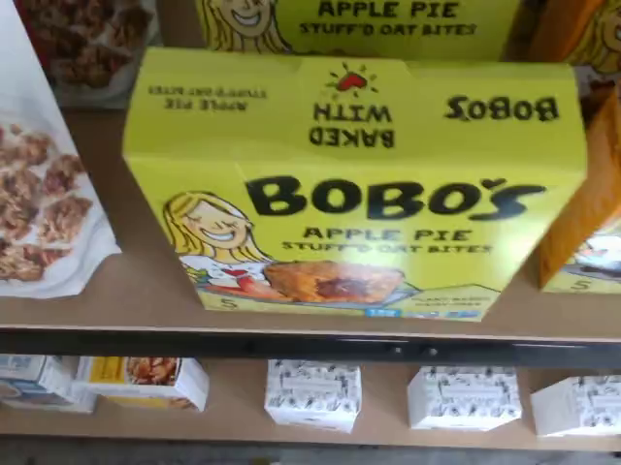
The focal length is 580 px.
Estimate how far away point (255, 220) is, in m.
0.23
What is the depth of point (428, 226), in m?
0.22
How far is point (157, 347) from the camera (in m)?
0.36
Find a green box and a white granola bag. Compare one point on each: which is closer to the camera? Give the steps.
Green box: pixel (360, 183), depth ~ 20.1 cm
White granola bag: pixel (45, 204), depth ~ 28.0 cm
Compare the depths: 20.1 < 28.0
Closer: green box
